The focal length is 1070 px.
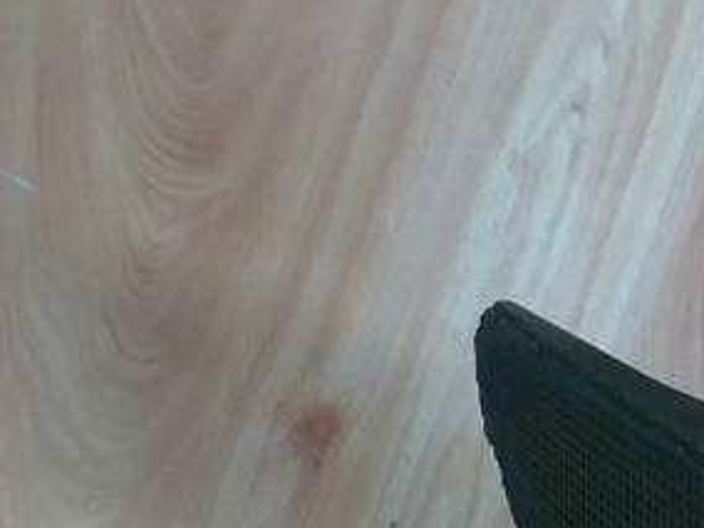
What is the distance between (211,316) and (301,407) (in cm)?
3.2

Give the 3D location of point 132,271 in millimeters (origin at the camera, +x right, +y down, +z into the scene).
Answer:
(-55, 2, 263)

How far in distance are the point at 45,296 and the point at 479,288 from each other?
107 mm

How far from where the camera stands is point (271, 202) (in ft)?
0.856

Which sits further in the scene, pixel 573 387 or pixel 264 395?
pixel 264 395

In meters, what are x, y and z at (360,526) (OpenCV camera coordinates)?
(0.001, 0.066, 0.280)

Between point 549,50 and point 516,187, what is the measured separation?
3.3 centimetres

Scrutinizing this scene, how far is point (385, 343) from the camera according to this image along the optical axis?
0.270 m

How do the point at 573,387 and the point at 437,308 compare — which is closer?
the point at 573,387

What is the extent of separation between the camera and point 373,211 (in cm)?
26.3

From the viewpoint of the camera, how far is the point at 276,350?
26.9 cm

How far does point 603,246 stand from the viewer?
0.878ft

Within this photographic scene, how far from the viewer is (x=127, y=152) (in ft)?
0.841

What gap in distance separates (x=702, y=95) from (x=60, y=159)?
5.96 inches

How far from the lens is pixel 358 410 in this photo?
0.897 feet

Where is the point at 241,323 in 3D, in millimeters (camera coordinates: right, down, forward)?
(-28, 15, 267)

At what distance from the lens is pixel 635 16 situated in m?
0.256

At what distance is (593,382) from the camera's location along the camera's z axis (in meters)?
0.118

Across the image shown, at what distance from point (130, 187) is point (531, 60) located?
0.100m

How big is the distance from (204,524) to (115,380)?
44mm
